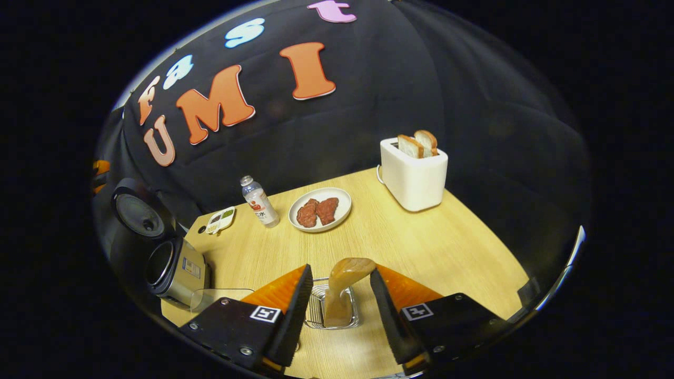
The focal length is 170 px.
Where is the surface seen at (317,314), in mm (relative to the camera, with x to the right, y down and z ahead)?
(-37, 248, 227)

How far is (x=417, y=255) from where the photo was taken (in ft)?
0.968

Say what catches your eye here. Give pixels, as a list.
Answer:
- wire chopstick holder (316, 310)

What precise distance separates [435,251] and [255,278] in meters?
0.413

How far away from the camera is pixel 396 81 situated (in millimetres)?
473

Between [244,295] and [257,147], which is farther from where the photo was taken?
[257,147]

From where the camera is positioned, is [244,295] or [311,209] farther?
[311,209]

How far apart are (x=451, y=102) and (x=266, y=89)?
729 millimetres

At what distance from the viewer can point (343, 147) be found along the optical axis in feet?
2.045

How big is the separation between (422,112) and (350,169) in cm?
41.1

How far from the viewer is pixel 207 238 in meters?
0.515

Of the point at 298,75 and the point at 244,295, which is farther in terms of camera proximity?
the point at 298,75

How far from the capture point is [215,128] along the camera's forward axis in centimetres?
48.9

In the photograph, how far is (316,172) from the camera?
67.5 cm

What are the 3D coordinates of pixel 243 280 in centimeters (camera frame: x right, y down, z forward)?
(-23.8, 25.0, 32.0)

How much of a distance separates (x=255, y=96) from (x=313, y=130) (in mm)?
267

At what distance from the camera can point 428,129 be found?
0.601 m

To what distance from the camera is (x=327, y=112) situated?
0.536 meters
